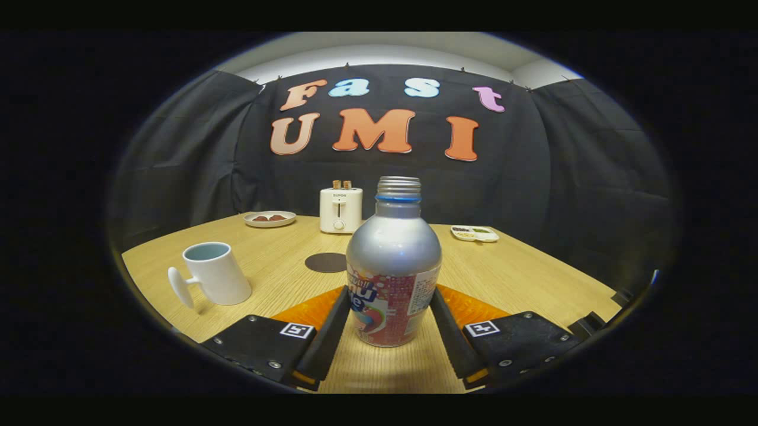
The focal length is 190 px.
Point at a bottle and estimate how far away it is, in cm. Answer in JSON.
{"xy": [394, 266], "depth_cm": 10.6}
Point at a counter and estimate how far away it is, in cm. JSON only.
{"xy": [521, 278], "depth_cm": 30.1}
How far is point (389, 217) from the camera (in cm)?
11.8
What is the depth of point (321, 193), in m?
0.609
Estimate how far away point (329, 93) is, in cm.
78.9
